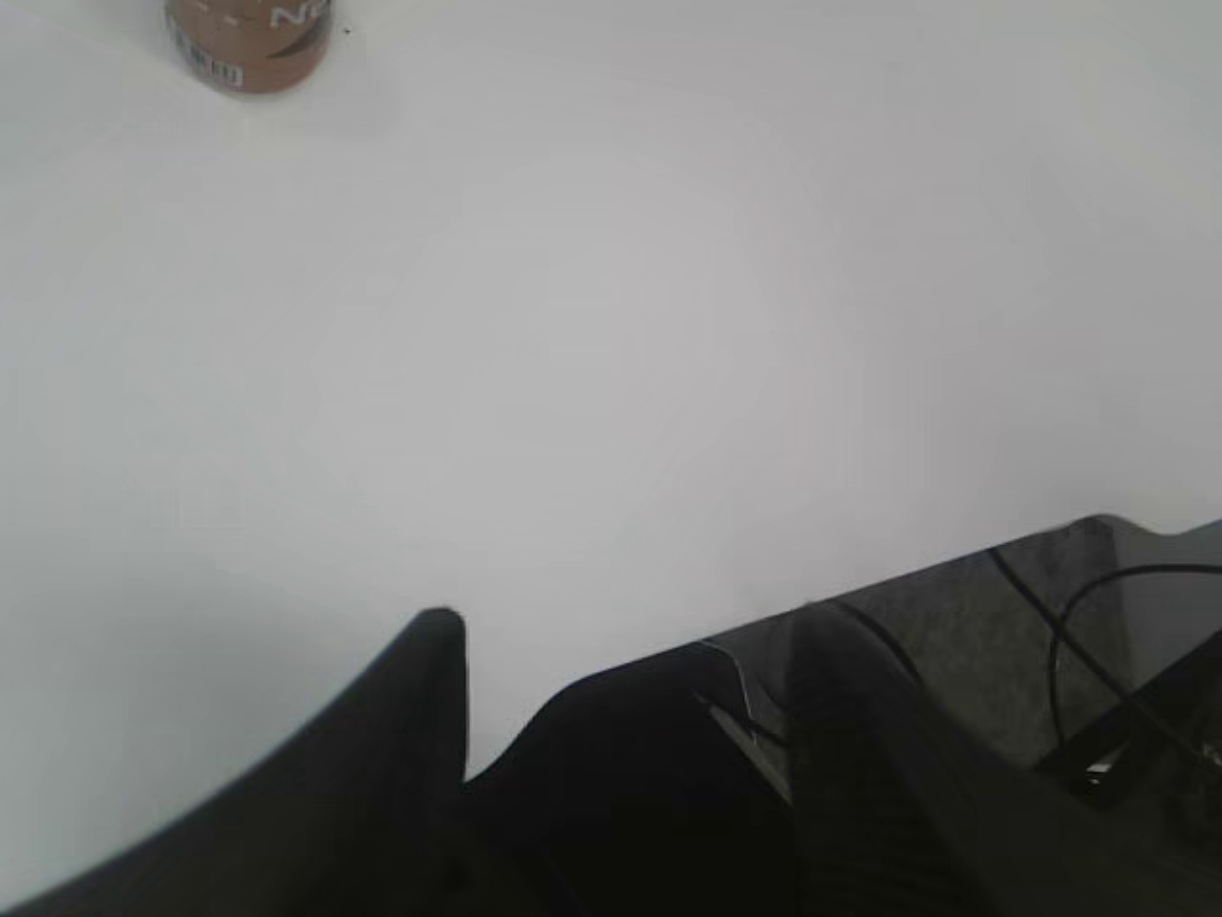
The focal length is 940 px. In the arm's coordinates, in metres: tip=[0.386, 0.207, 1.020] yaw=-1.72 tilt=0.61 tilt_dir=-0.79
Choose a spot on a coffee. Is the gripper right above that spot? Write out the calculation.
Coffee: pixel (249, 46)
Where the gripper would land: (363, 583)
Offset right in the image ≈ -0.047 m
Offset up in the image ≈ 0.174 m
Image right, in the arm's axes = (cos(yaw), sin(yaw)) = (cos(-1.72), sin(-1.72)) = (-0.149, -0.989)
Image up, in the arm's axes = (-sin(yaw), cos(yaw)) = (0.989, -0.149)
Move = offset right · image right + offset up · image up = -0.047 · (-0.149, -0.989) + 0.174 · (0.989, -0.149) = (0.179, 0.021) m
Target = tip + move = (0.386, 0.207) + (0.179, 0.021) = (0.565, 0.228) m
Distance to move = √(0.179² + 0.021²) = 0.180 m
Lined up (within 0.02 m)? 0.180 ≥ 0.02, so no
